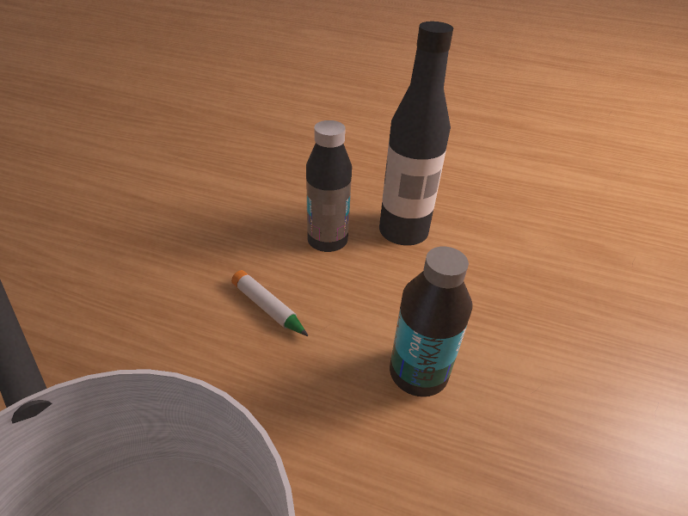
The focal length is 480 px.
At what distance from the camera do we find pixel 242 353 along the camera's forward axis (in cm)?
44.2

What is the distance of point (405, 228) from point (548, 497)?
292 millimetres

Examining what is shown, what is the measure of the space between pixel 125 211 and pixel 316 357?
315 mm

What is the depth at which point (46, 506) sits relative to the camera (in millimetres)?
327

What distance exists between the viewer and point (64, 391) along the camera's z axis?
11.21 inches

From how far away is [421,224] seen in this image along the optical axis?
1.777 feet

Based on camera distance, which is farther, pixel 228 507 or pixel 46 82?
pixel 46 82

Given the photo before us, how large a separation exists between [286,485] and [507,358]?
0.273m

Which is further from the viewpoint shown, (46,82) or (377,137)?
(46,82)

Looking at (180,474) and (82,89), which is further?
(82,89)

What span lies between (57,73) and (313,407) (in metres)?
0.812

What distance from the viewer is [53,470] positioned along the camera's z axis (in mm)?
316

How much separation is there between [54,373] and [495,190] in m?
0.545

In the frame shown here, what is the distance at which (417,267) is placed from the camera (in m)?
0.534

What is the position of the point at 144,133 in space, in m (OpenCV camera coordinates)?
(-0.300, -0.186, 0.722)

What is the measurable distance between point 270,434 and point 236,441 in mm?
79

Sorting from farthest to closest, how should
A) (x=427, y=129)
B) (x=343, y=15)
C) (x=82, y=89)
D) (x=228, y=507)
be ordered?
1. (x=343, y=15)
2. (x=82, y=89)
3. (x=427, y=129)
4. (x=228, y=507)

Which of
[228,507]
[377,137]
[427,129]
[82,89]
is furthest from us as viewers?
[82,89]

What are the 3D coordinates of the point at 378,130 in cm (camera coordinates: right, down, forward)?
(5.5, -20.1, 75.7)

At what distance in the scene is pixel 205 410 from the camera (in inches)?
12.07

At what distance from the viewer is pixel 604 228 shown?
0.597m

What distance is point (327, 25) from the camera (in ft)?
3.636

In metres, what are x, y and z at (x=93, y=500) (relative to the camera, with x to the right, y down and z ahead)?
(-0.178, 0.172, 0.341)
